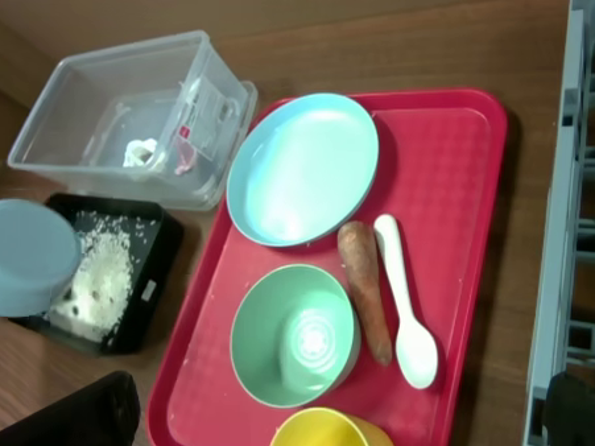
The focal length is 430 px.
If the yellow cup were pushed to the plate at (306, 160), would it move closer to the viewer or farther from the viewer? Farther.
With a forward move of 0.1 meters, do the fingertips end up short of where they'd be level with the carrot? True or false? True.
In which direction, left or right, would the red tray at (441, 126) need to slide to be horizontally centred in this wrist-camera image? Left.
